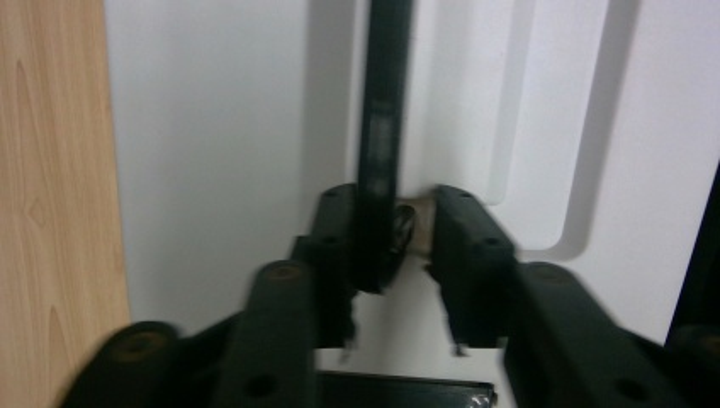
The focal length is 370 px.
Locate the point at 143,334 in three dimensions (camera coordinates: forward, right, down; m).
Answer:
(0.063, -0.037, 0.022)

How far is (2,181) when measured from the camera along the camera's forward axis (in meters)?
0.259

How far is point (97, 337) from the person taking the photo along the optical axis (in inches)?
11.27

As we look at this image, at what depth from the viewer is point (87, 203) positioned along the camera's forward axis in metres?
0.261

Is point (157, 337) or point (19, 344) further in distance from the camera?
point (19, 344)

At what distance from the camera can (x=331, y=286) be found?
0.261 ft

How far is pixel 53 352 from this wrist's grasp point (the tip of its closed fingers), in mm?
328

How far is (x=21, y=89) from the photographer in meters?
0.245

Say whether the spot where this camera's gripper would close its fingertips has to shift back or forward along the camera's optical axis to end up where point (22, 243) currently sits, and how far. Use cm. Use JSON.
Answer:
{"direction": "forward", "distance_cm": 15.6}

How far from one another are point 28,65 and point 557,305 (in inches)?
12.92

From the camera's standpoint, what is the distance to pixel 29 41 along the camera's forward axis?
238 mm

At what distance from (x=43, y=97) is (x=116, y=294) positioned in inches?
5.78

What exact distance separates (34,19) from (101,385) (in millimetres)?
289

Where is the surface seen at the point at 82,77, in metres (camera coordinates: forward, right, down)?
(0.242, -0.184, -0.084)

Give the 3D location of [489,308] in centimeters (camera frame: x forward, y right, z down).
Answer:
(7.9, 2.8, 2.2)

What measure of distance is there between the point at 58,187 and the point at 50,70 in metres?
0.079

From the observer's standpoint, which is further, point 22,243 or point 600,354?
point 22,243

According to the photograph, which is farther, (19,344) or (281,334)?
(19,344)

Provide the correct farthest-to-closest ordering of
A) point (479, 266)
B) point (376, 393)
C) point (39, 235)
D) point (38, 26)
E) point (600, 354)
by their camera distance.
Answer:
1. point (39, 235)
2. point (38, 26)
3. point (376, 393)
4. point (479, 266)
5. point (600, 354)

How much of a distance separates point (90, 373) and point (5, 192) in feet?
0.976

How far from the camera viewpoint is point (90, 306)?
28.0 centimetres

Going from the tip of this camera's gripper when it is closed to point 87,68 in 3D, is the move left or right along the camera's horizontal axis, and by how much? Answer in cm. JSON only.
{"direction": "left", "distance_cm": 19.0}

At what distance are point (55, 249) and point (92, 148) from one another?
84mm

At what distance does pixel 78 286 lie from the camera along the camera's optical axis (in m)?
0.277

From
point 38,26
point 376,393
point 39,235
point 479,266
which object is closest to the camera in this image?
point 479,266

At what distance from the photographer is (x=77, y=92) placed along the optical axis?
24.5 cm

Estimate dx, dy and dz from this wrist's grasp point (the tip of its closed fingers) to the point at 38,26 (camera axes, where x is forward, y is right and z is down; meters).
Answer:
(0.123, -0.217, -0.122)
